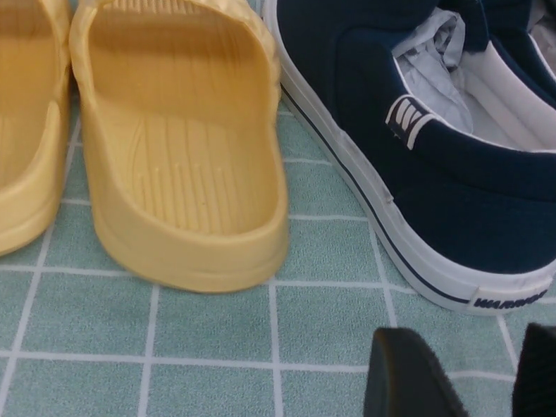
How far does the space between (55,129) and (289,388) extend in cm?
16.7

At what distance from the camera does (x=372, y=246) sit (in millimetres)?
341

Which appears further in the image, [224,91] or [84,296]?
[224,91]

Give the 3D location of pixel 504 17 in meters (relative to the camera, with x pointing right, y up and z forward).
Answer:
(0.114, 0.096, 0.335)

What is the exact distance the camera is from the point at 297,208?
0.354 m

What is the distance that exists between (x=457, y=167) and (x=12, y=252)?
0.688 ft

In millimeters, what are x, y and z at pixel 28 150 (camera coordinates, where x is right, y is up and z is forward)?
(-131, 31, 327)

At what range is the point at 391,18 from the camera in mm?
309

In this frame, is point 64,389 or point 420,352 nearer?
point 420,352

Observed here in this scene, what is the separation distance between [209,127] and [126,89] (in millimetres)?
56

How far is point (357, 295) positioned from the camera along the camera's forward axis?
317 mm

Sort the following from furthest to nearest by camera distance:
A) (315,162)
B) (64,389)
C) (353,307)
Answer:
(315,162)
(353,307)
(64,389)

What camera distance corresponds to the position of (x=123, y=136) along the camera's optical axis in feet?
1.136

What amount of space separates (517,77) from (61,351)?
24.4cm

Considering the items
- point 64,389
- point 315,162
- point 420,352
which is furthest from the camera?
point 315,162

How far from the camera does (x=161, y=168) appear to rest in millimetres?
339

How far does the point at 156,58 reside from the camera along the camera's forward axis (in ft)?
1.296

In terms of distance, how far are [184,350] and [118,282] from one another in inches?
1.92

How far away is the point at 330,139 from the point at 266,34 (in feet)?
0.232

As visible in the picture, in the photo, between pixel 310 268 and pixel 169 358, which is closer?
pixel 169 358

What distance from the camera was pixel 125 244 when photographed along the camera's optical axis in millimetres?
290

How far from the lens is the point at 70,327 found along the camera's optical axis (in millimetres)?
279

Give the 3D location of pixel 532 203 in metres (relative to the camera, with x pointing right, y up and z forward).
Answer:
(0.102, 0.002, 0.266)
